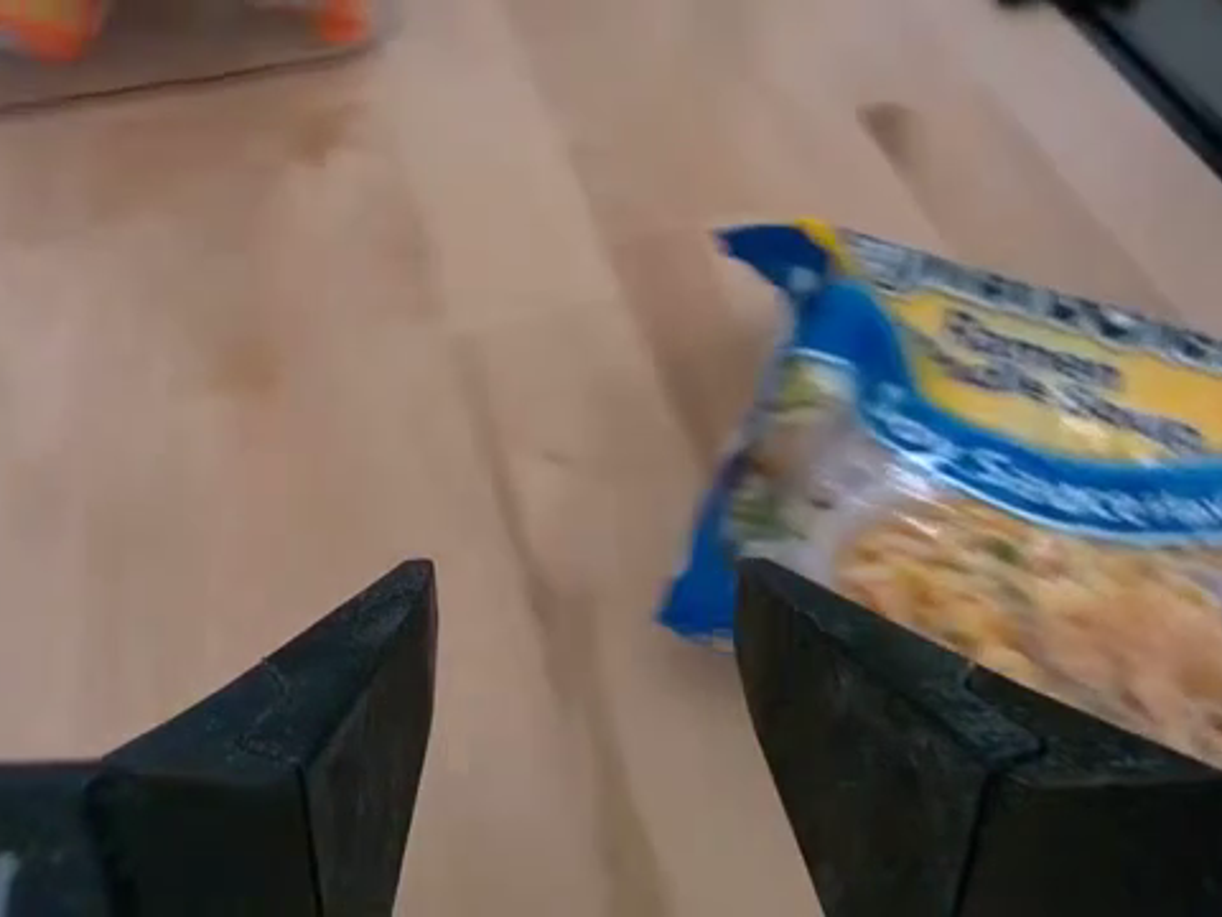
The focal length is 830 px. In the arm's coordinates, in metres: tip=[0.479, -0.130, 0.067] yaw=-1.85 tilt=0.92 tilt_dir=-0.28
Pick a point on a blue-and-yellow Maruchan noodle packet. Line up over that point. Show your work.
Blue-and-yellow Maruchan noodle packet: pixel (1027, 462)
Spot straight below the gripper: (568, 738)
Offset right in the picture ≈ 0.089 m
Offset up in the picture ≈ 0.044 m
Picture right, in the arm's axes = (cos(yaw), sin(yaw)) = (cos(-1.85), sin(-1.85)) = (-0.276, -0.961)
Picture up, in the arm's axes = (-sin(yaw), cos(yaw)) = (0.961, -0.276)
Move = offset right × picture right + offset up × picture up = 0.089 × (-0.276, -0.961) + 0.044 × (0.961, -0.276) = (0.018, -0.098) m
Goal = tip + move = (0.479, -0.130) + (0.018, -0.098) = (0.497, -0.228) m
Distance to move = √(0.018² + (-0.098)²) = 0.100 m
Lined up before moving (within 0.02 m)? 0.100 ≥ 0.02, so no
